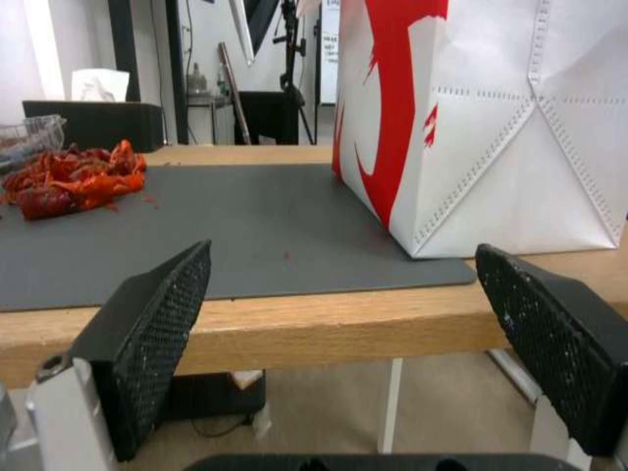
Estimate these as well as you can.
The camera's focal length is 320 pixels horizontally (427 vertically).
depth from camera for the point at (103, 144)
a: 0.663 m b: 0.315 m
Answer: a
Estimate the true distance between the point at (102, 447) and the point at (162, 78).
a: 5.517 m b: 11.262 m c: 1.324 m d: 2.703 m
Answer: c
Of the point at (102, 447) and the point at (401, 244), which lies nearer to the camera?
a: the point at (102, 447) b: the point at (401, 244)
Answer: a
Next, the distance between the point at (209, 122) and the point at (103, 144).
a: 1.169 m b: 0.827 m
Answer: a
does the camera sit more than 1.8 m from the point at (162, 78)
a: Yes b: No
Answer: b
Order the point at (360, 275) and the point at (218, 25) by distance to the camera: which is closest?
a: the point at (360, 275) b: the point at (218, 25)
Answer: a
